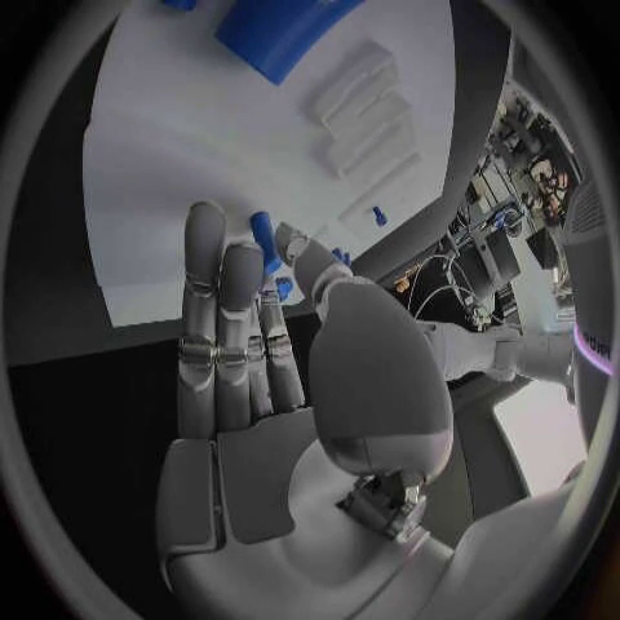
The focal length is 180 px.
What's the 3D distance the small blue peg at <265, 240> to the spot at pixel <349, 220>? 130 millimetres
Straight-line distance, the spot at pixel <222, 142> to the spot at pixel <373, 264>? 459 millimetres
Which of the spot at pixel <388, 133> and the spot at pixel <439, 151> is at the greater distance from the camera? the spot at pixel <439, 151>
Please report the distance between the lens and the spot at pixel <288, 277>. 285 millimetres
